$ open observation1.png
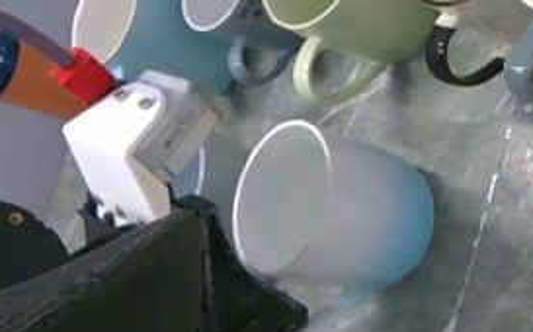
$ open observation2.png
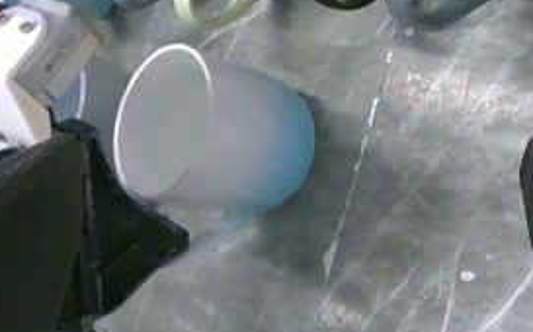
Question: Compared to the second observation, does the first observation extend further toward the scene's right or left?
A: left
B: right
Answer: A

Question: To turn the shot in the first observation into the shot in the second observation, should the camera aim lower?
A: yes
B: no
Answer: A

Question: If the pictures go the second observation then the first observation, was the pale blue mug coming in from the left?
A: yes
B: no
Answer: A

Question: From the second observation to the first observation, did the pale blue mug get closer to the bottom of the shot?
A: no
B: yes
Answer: B

